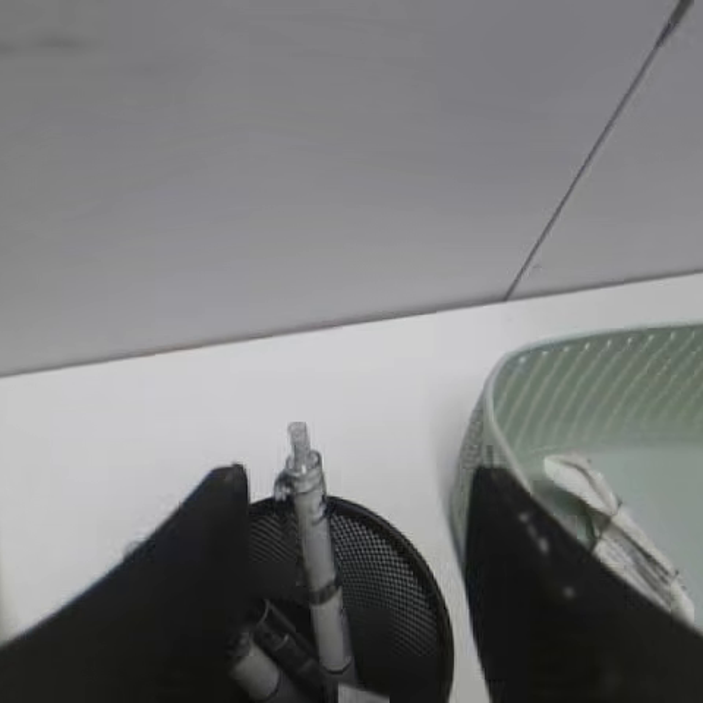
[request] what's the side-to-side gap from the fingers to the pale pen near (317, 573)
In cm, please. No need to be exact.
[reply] 1 to the left
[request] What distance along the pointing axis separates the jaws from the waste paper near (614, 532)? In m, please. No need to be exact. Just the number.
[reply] 0.17
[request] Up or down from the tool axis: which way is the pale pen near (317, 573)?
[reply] down
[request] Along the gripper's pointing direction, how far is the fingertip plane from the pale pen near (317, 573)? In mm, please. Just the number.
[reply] 76
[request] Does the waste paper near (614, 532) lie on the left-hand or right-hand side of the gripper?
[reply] right
